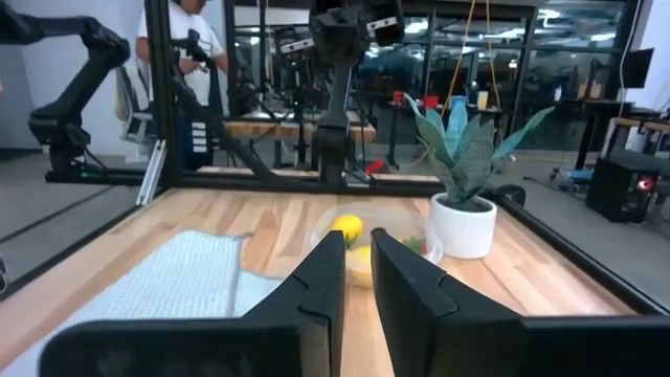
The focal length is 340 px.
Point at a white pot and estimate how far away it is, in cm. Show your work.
Location: (464, 228)
Edges: (431, 222), (493, 230)
Size in the image = sqrt((493 - 431)**2 + (230 - 222)**2) = 63 px
Real size ~ 8.9 cm
Distance = focal length * real size / size in the image = 340 * 8.9 / 63 = 48.0 cm
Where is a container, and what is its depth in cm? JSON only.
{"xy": [405, 224], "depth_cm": 52.7}
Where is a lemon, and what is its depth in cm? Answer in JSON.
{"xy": [352, 231], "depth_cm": 49.0}
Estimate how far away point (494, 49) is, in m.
4.157
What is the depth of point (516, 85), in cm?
421.6
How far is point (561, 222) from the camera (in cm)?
280.4
